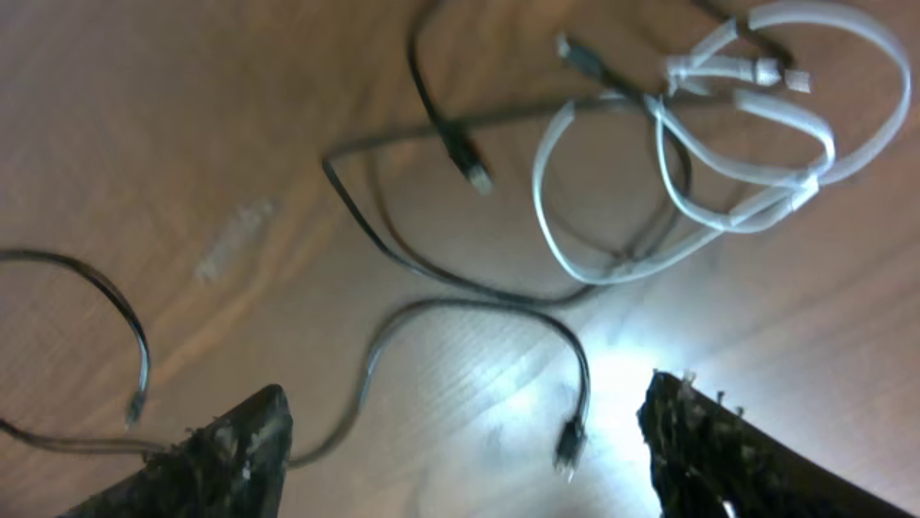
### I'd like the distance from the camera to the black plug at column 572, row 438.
13.2 inches.

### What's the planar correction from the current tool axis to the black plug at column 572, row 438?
Right: 3.3 inches, down: 7.3 inches.

